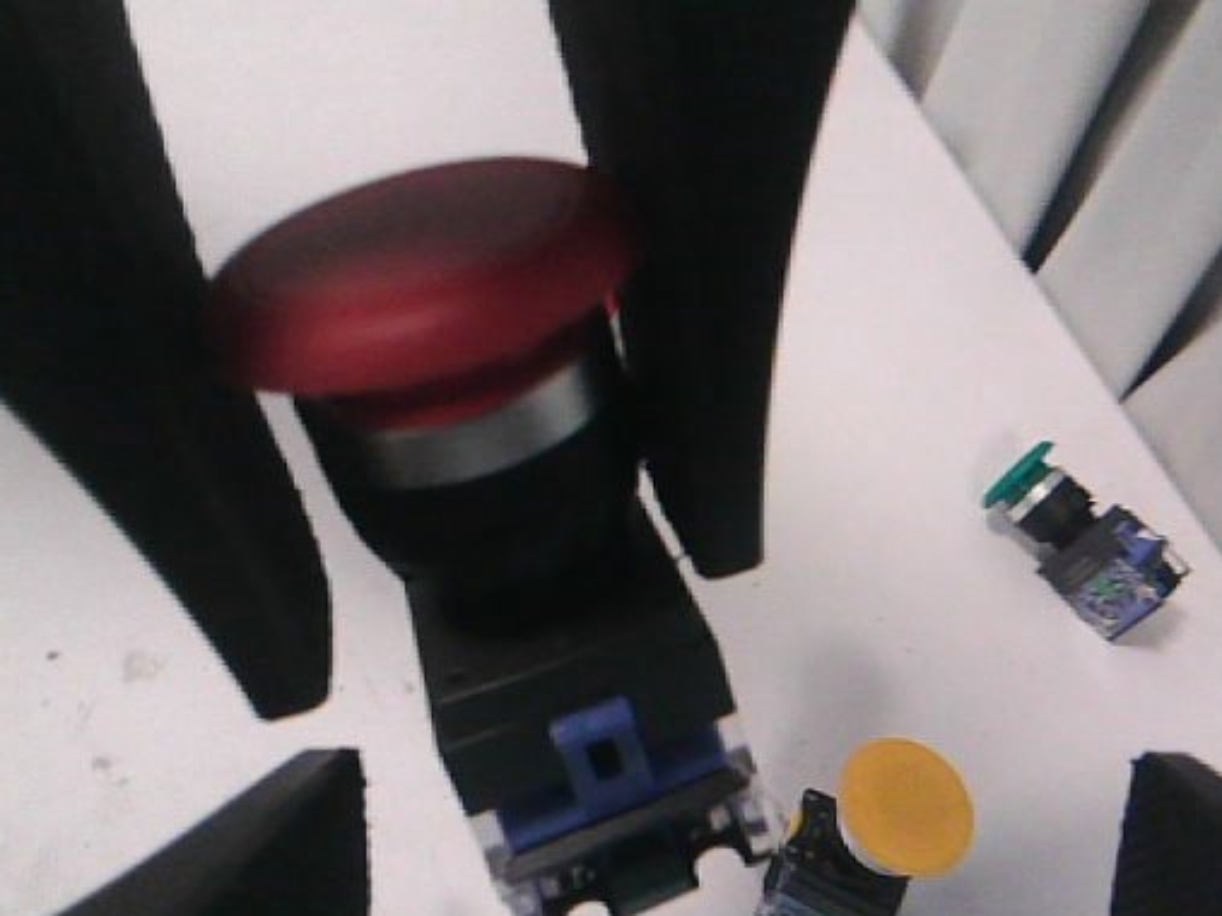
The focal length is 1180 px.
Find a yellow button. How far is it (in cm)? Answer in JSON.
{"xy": [905, 806], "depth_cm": 32.3}
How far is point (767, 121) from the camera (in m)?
0.082
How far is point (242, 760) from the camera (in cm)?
34.7
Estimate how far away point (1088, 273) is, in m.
0.572
